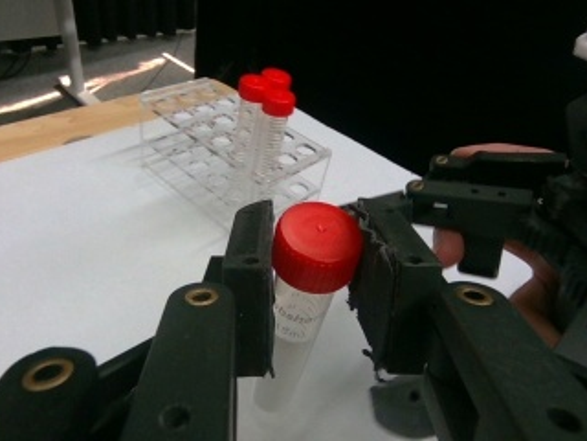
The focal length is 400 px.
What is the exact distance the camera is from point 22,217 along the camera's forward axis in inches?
11.88

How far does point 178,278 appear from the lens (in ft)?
0.95

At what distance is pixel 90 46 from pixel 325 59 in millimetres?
1525

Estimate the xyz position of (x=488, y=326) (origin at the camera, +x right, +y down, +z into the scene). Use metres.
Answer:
(0.028, 0.015, 0.058)

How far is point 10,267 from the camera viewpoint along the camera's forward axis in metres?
0.27

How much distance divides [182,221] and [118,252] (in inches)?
2.35

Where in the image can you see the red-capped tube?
(312,265)

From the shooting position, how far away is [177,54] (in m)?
2.17

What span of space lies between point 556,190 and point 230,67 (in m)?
1.43

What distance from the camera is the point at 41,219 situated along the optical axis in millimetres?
305

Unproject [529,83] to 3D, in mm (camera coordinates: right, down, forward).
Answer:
(461, -268, 797)

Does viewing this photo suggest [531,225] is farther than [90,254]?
No

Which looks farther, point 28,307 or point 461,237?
point 28,307

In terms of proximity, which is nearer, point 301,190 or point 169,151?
point 301,190

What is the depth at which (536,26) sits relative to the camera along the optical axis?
754mm

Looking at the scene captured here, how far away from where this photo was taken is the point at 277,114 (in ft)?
0.84

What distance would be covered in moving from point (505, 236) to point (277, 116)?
152mm

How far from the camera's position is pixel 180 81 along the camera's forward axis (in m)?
1.93
